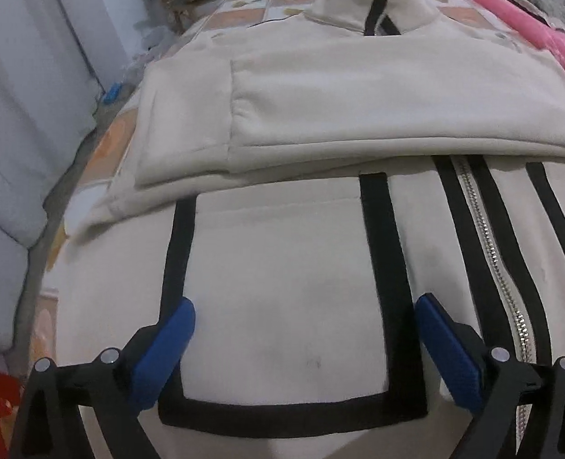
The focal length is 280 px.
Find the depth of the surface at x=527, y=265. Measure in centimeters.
Around 10.2 centimeters.
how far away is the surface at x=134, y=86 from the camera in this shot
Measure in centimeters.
The camera is 130.5 centimeters from the surface at x=134, y=86.
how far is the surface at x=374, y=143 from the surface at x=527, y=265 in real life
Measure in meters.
Somewhere around 0.111 meters.
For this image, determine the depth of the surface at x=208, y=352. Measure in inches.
Estimated at 4.5 inches.
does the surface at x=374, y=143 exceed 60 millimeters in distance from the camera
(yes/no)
yes
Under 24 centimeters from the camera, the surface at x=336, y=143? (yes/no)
yes
